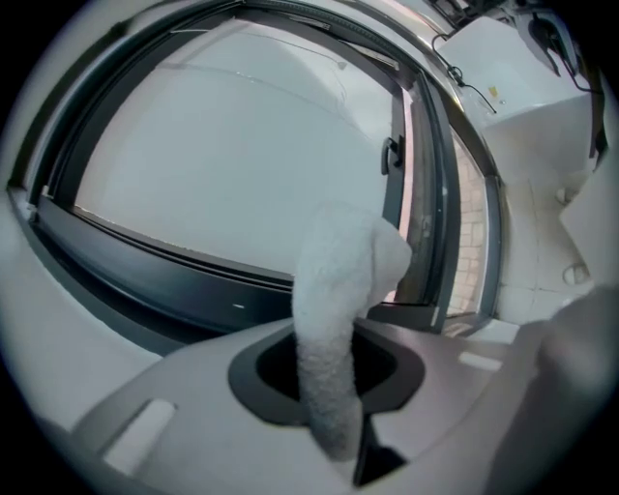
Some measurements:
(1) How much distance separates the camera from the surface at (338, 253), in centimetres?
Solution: About 8.7 cm.
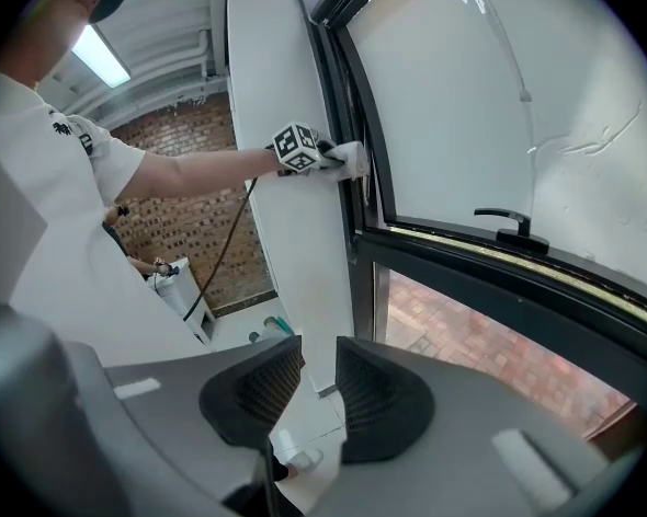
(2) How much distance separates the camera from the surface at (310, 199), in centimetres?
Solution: About 46.6 cm.
